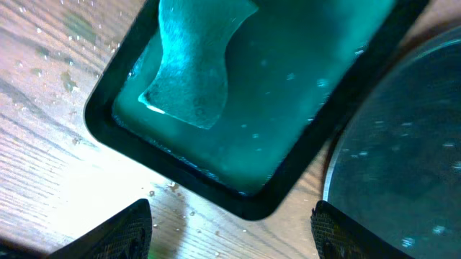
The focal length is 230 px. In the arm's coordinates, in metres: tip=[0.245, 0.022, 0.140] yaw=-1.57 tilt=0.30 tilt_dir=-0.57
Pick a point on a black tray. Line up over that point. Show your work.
Black tray: pixel (253, 207)
Spot straight below the gripper: (207, 135)
Offset right in the image: about 0.046 m
Offset up in the image: about -0.074 m
Image right, in the arm's axes = (cos(yaw), sin(yaw)) = (cos(-1.57), sin(-1.57)) = (0.001, -1.000)
Image up, in the arm's axes = (-sin(yaw), cos(yaw)) = (1.000, 0.001)
Move = offset right * image right + offset up * image up = 0.046 * (0.001, -1.000) + (-0.074) * (1.000, 0.001) = (-0.074, -0.046) m
New position = tip + move = (0.245, 0.022) + (-0.074, -0.046) = (0.171, -0.024) m
Length of the move = sqrt((-0.074)^2 + (-0.046)^2) = 0.087 m
Already lined up (within 0.02 m)? 0.087 >= 0.02, so no
